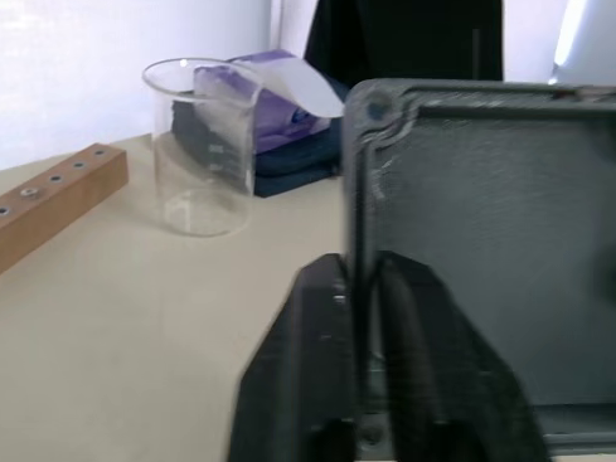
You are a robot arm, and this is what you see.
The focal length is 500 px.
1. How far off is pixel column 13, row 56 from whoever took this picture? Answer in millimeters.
roughly 634 mm
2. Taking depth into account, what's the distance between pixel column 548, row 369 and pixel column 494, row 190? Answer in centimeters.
roughly 4.2 cm
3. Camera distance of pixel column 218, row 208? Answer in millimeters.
roughly 424 mm
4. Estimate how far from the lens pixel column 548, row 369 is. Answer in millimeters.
roughly 110 mm
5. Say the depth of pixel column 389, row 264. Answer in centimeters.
roughly 8.5 cm
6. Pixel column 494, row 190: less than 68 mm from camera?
no
